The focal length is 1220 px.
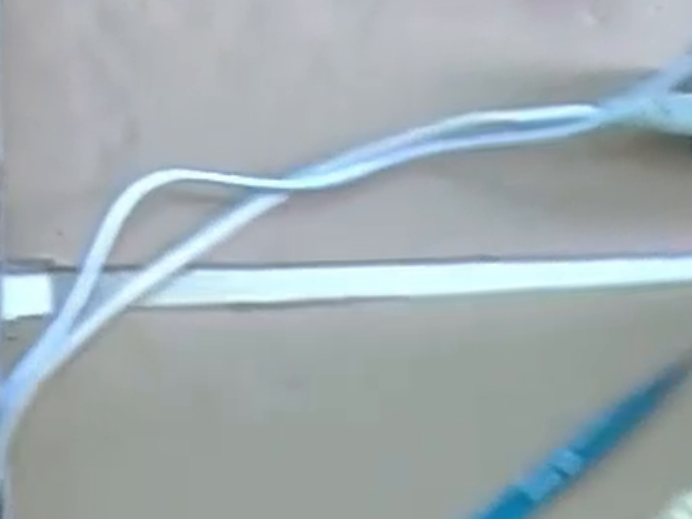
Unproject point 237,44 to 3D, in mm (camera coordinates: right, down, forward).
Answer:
(-38, -75, 421)

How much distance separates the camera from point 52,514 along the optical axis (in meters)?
0.354

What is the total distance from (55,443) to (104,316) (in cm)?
4.0

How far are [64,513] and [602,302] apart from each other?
0.600 ft

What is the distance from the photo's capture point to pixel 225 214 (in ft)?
1.266

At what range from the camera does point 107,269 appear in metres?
0.369

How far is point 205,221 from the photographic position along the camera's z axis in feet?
1.258

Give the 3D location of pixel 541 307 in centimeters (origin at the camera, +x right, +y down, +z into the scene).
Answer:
(6.1, 1.5, 39.7)

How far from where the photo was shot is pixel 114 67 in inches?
15.77

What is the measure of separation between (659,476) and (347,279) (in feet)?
0.357

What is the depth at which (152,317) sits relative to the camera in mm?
363

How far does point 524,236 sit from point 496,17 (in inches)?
3.54

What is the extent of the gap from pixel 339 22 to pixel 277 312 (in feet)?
0.405

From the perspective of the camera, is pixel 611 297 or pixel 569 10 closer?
pixel 611 297

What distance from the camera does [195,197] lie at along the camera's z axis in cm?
38.5

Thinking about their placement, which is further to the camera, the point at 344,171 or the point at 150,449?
the point at 344,171

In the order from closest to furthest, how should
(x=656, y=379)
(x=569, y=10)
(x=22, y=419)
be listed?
(x=22, y=419) < (x=656, y=379) < (x=569, y=10)

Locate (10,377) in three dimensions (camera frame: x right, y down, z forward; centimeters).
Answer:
(-9.7, 3.5, 34.6)

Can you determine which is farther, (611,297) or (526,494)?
(611,297)

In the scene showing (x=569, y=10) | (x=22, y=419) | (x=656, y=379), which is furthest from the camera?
(x=569, y=10)

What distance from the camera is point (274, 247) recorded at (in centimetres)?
38.6

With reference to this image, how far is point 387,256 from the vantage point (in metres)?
0.397
